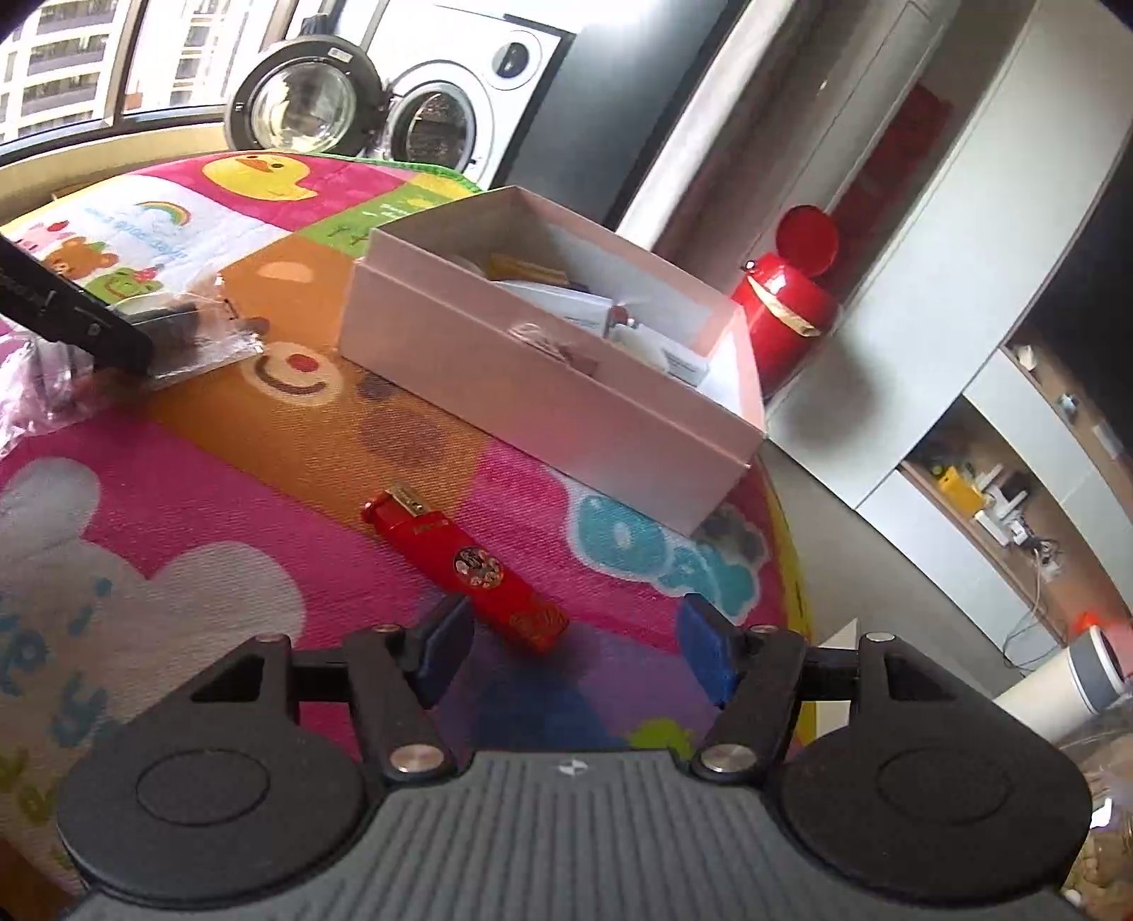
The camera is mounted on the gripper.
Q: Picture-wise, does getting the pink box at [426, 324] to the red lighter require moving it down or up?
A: down
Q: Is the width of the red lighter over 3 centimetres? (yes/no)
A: no
